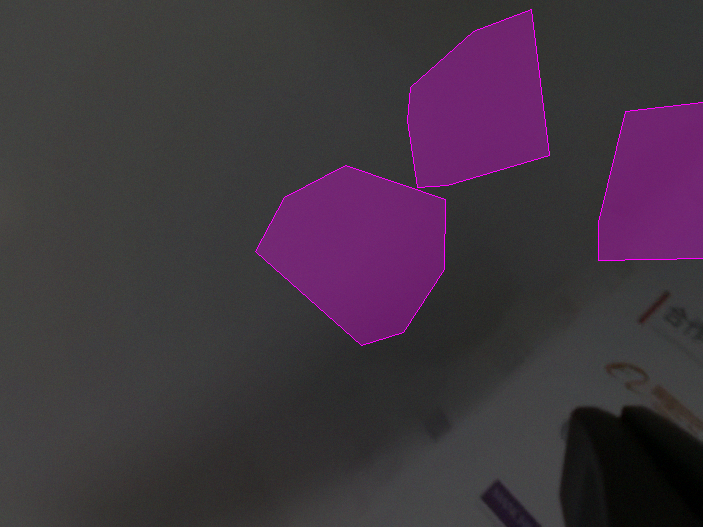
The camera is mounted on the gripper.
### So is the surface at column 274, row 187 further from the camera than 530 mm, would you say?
No

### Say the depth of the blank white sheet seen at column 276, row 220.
240 mm

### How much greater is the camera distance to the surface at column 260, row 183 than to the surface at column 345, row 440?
34 mm

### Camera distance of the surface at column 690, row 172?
206 mm

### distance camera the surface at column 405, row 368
213 mm

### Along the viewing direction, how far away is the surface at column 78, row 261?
262 mm

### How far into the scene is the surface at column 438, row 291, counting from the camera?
219 mm

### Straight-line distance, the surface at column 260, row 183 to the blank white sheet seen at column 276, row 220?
16 mm

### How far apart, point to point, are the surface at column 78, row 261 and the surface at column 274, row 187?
84 mm

